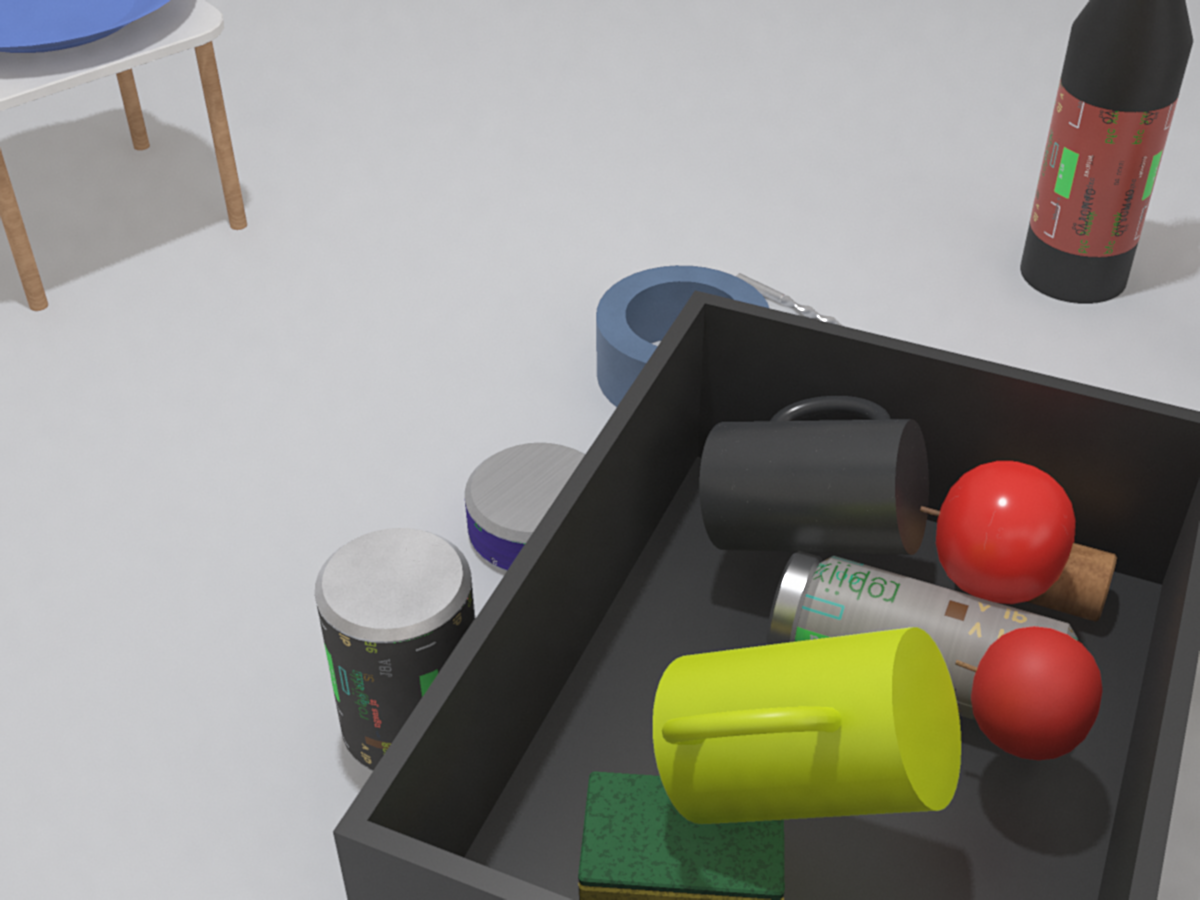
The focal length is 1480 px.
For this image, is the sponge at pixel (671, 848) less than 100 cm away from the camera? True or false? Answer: True
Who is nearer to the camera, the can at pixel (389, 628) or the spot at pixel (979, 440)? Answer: The can at pixel (389, 628) is nearer the lens.
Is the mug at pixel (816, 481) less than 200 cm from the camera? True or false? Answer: True
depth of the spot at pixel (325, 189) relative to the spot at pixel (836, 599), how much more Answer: Close to 41.9 cm.
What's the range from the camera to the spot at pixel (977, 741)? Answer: Looks like 75.4 cm.
